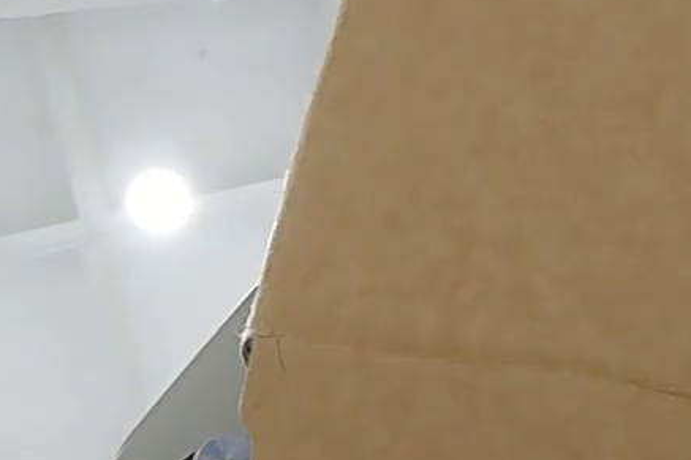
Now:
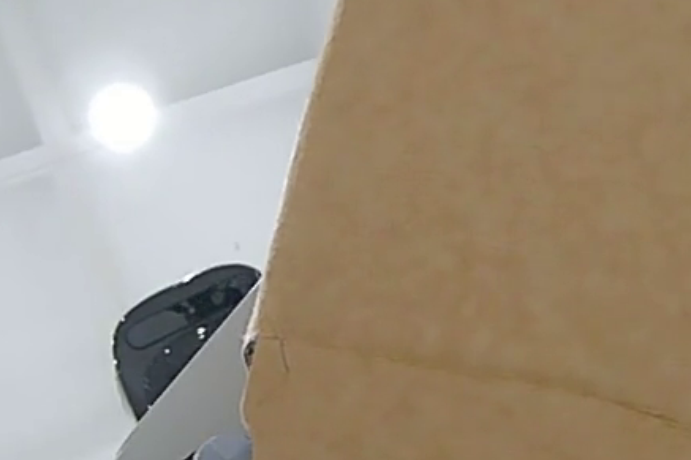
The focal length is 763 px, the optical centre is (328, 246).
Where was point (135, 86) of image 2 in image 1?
[174, 173]
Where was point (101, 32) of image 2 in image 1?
[149, 117]
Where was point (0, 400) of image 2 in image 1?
out of view
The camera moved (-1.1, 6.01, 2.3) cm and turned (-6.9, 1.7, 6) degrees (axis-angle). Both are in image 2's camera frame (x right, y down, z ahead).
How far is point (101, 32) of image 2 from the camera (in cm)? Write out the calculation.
Same point in image 1: (149, 117)
Lens distortion: small
With the camera's turn undone = (149, 117) rotated by (6.9, -1.7, -6) degrees = (102, 40)
Parallax in y = 40 − 32 = 8 px, too small to triangulate
Depth by eye ≈ 557.3 cm
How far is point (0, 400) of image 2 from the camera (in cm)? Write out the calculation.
Same point in image 1: out of view, so can't triangulate
Depth by eye ≈ 587.3 cm
